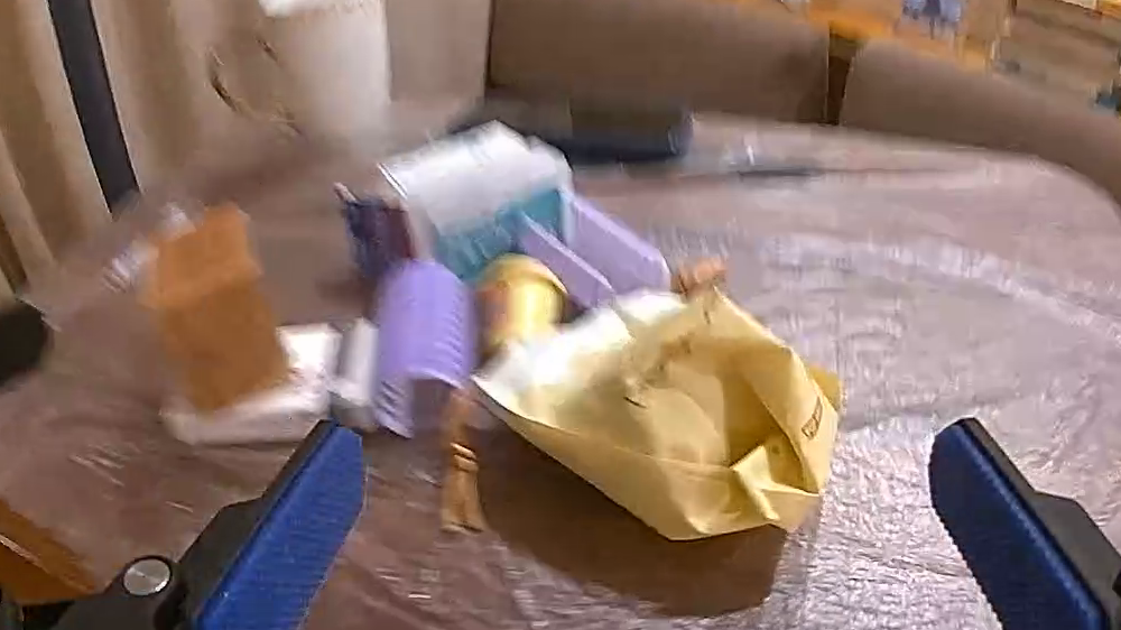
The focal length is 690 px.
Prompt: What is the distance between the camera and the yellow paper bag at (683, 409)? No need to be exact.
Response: Somewhere near 9 inches.

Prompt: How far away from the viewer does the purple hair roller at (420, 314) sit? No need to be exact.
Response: 11 inches from the camera.

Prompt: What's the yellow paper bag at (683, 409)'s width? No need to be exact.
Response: That'd be about 3 inches.

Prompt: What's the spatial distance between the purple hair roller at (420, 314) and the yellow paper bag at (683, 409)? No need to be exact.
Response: approx 5 inches

